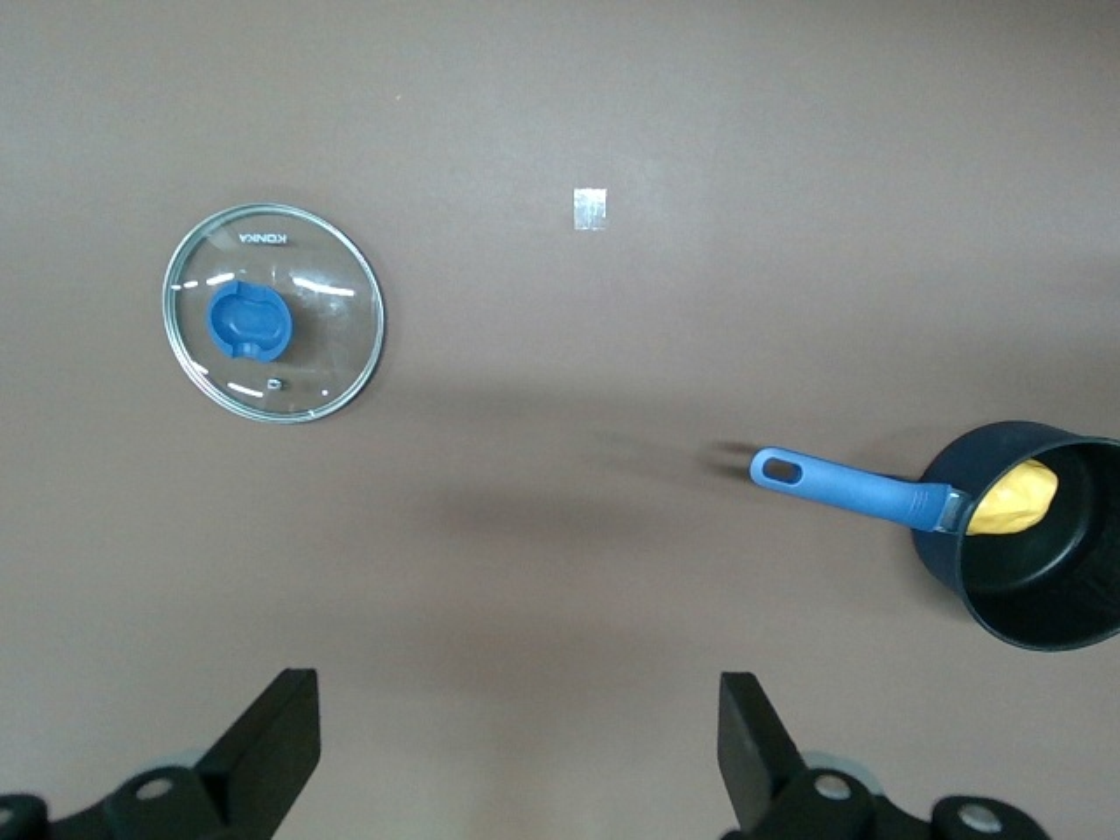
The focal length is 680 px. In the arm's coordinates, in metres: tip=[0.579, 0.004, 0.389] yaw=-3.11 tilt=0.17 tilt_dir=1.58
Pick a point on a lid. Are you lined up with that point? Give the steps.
Lid: at (273, 314)
Where the gripper would land: (553, 380)
Gap right in the image ≈ -0.199 m
Gap up in the image ≈ 0.060 m
Image right, in the arm's axes = (cos(yaw), sin(yaw)) = (cos(-3.11), sin(-3.11)) = (-1.000, -0.032)
Image up, in the arm's axes = (-sin(yaw), cos(yaw)) = (0.032, -1.000)
Move = gap right · image right + gap up · image up = -0.199 · (-1.000, -0.032) + 0.060 · (0.032, -1.000) = (0.201, -0.054) m
Target = tip + move = (0.579, 0.004) + (0.201, -0.054) = (0.780, -0.050) m
Distance to move = √(0.201² + (-0.054)²) = 0.208 m
Lined up (within 0.02 m)? 0.208 ≥ 0.02, so no
